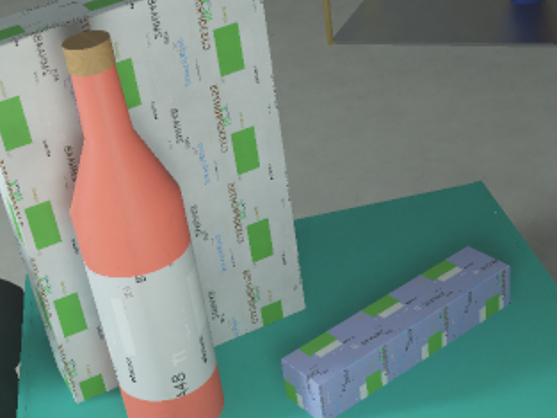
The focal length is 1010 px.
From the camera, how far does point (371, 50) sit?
1.90 m

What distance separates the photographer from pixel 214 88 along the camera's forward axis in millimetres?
723

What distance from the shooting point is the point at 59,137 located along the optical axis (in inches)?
26.82

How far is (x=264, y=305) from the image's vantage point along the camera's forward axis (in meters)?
0.83
